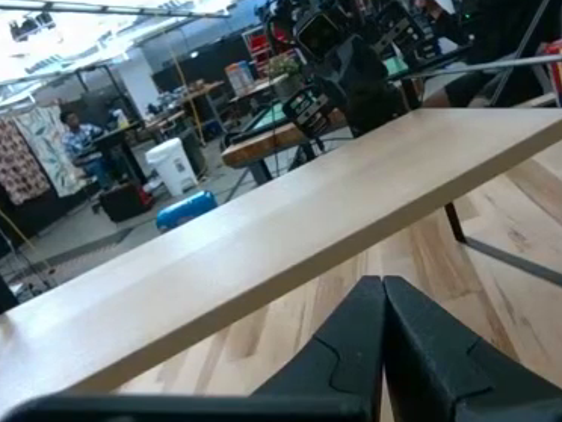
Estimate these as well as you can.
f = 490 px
Estimate the distance between the camera and pixel x=339, y=171. Tell me briefly.
Depth: 38.4 centimeters.
how far is it pixel x=345, y=159 to pixel x=85, y=18
Tell me briefly.
Just about 489.8 centimeters.
What's the range from the camera to pixel x=85, y=18? Tell me briefly.
464.6 centimeters or so.
Distance of pixel x=345, y=159 from the lens? Tell me briefly.
41.3 centimeters.
please estimate depth for pixel x=15, y=332
Answer in a sentence.
The camera is 34.6 centimeters from pixel x=15, y=332.
i need the depth for pixel x=160, y=64
Answer in a sentence.
Its depth is about 483.7 centimeters.
Which is closer to where the photo was taken from, pixel x=469, y=257 or pixel x=144, y=55? Tell me briefly.
Should be pixel x=469, y=257.
